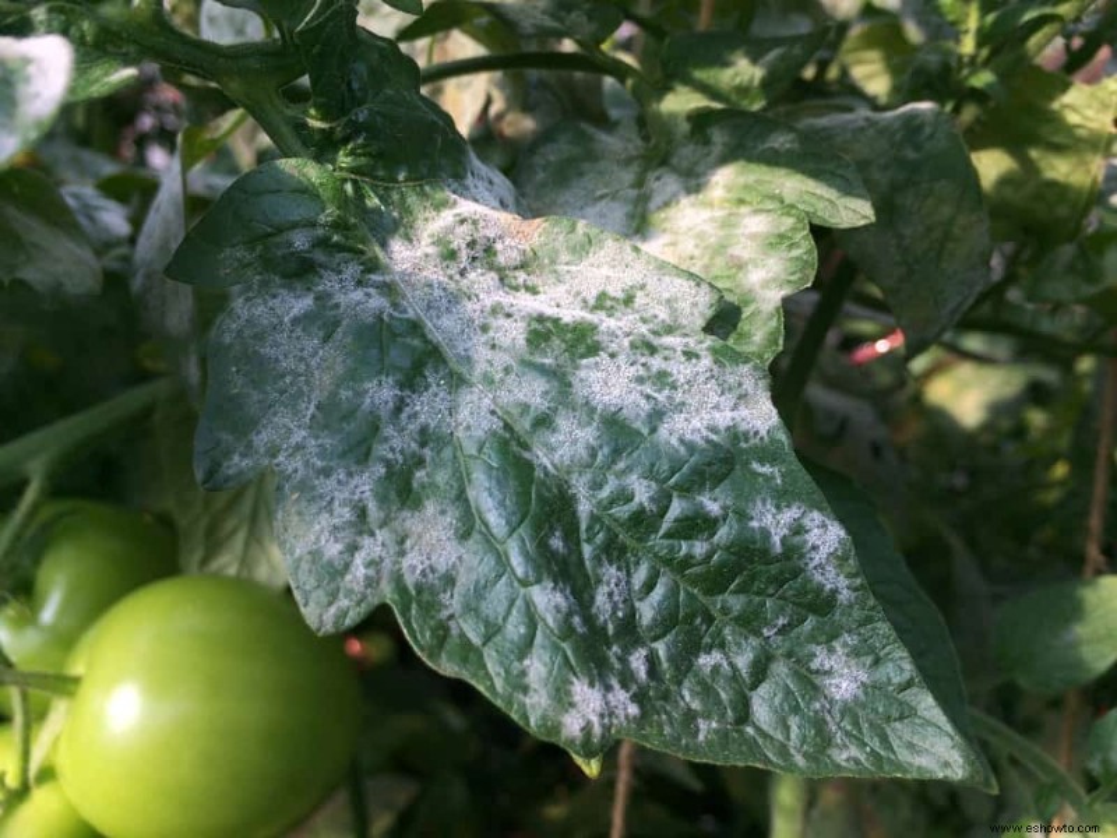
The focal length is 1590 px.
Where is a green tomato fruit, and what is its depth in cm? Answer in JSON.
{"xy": [95, 563], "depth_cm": 28.6}
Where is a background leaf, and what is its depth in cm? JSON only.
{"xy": [913, 214], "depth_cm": 25.1}
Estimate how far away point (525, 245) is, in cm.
21.9
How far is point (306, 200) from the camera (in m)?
0.215
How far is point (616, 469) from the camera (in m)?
0.206
